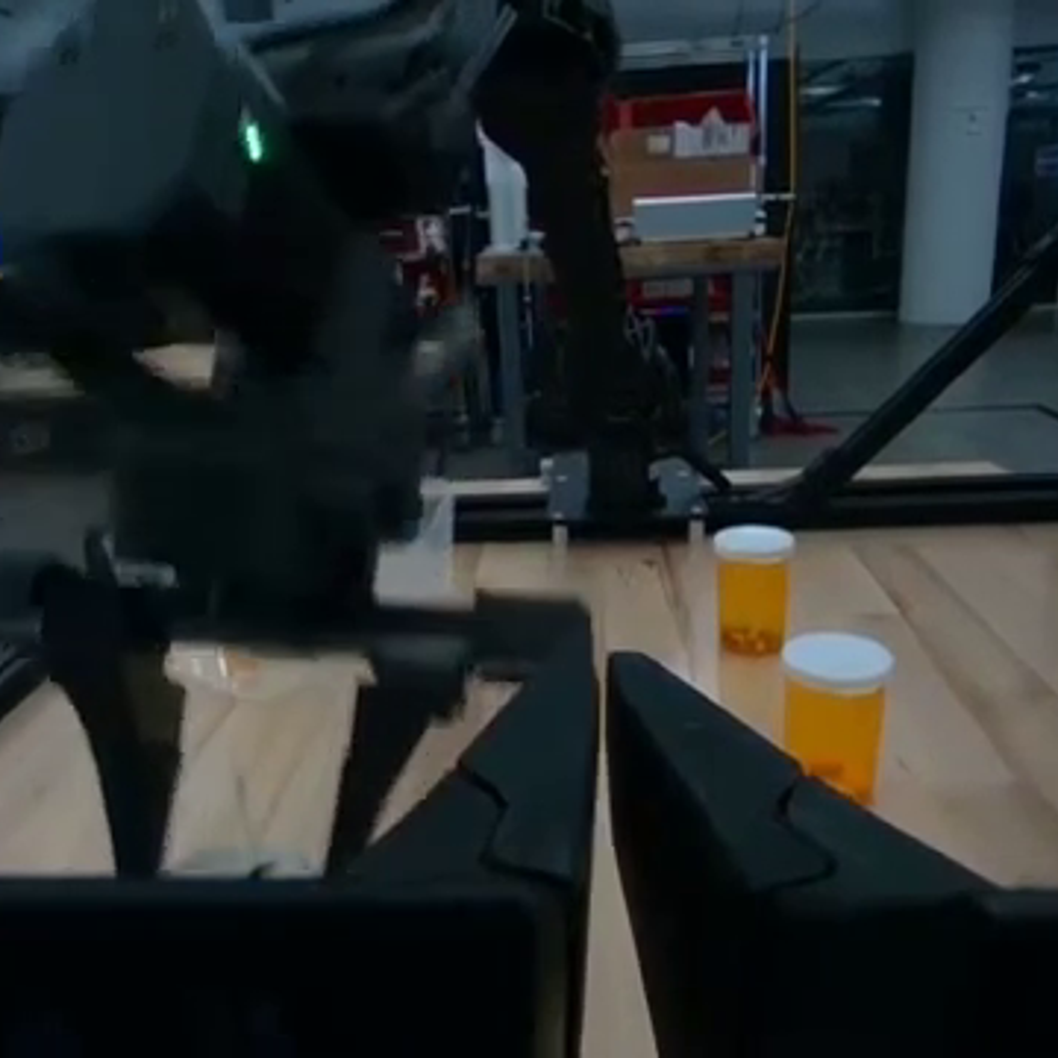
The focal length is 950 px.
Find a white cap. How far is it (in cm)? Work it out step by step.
Pixel: (836, 662)
Edge pixels: (782, 656), (893, 669)
Apparent size = sqrt((893 - 782)**2 + (669 - 656)**2) = 112 px
Actual size ~ 4.5 cm
Distance = focal length * actual size / apparent size = 950 * 4.5 / 112 = 38.2 cm
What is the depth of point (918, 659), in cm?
54.0
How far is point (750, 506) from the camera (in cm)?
75.4
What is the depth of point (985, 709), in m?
0.483
